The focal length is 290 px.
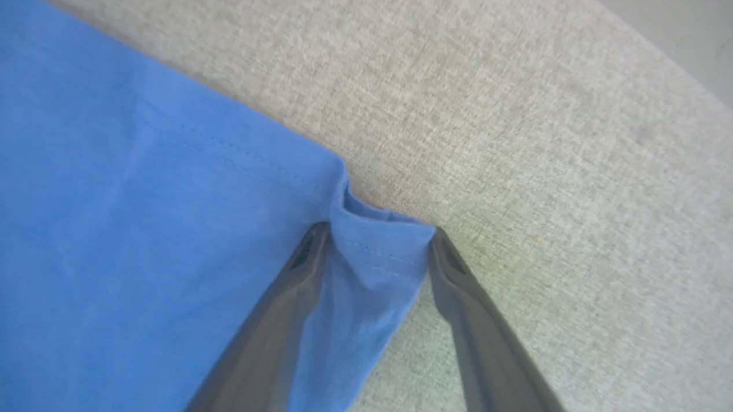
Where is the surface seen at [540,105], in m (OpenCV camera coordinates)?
(0.061, -0.035, 0.099)

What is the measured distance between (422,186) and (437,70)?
40mm

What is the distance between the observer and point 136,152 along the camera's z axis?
99 mm

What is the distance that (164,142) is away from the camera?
0.099 m

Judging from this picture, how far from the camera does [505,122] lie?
0.324 feet

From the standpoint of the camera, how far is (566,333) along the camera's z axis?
4.11 inches

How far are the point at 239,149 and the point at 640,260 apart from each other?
0.499 ft

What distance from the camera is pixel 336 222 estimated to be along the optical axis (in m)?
0.097

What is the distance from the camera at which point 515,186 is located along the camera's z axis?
10.0cm

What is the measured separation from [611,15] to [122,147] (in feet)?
0.598

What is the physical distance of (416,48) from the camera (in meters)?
0.096

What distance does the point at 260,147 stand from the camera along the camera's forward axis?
0.100 metres

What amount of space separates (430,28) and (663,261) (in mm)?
121

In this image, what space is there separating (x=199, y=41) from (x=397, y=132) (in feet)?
0.247

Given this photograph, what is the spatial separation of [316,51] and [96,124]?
0.082 metres

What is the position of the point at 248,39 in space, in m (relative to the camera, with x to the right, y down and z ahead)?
(-0.041, -0.058, 0.096)

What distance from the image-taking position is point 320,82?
98 millimetres

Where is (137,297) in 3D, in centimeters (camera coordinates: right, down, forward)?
(-8.3, 3.3, 10.0)
